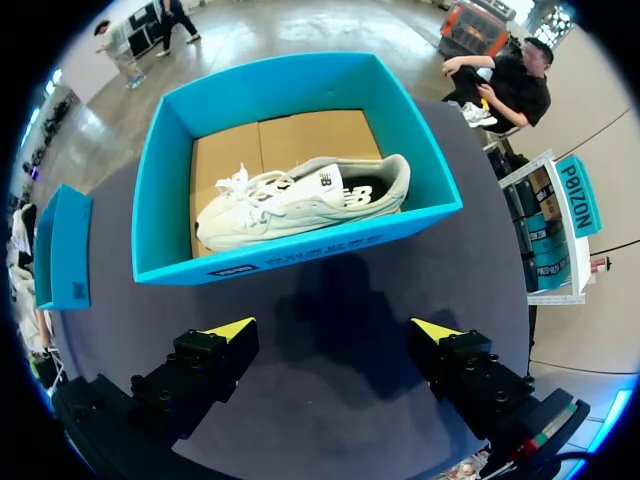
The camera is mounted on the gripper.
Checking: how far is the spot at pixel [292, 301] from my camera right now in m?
Depth: 0.298 meters.
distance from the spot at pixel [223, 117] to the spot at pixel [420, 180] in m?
Straight line: 0.356 meters.
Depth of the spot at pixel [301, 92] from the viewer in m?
Depth: 0.298 meters.
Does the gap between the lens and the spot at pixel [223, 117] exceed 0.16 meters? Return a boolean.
true
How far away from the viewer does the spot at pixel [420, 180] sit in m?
Close to 0.259 meters.
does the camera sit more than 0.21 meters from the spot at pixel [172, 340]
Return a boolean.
true
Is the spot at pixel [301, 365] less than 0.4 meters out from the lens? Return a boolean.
true
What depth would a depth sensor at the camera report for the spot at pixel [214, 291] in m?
That's 0.286 meters.
